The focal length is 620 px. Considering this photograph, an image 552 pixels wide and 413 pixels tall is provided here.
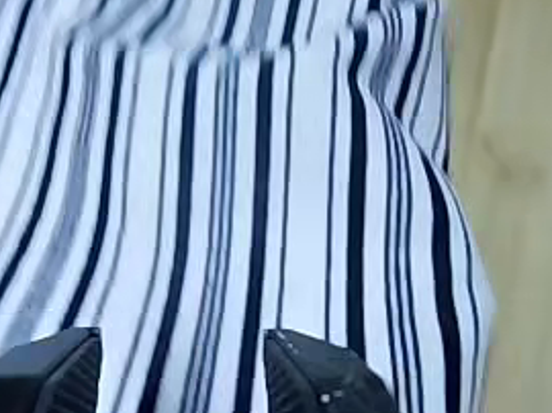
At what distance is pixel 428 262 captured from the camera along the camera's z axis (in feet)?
0.521

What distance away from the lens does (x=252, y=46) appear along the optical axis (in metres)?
0.201

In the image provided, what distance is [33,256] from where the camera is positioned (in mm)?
151

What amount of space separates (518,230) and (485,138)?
0.032 metres

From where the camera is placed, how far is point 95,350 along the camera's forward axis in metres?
0.092

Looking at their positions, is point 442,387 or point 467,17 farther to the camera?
point 467,17

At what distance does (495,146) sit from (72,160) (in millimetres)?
118

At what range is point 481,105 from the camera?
19.7cm

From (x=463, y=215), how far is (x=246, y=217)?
56mm

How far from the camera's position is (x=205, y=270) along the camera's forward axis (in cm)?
15.2

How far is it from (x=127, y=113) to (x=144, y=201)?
32 millimetres

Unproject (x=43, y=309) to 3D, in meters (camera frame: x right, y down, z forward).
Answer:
(-0.056, 0.024, 0.141)

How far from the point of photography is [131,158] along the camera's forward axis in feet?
0.563

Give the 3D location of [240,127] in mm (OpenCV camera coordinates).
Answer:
(-11, -22, 180)

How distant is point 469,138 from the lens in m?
0.189

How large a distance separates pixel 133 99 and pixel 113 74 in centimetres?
1.2

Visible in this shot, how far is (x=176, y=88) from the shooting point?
188 mm

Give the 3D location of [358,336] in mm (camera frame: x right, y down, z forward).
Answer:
(19, 30, 145)

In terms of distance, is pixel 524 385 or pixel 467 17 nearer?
pixel 524 385

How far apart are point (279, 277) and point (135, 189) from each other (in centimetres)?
4.6
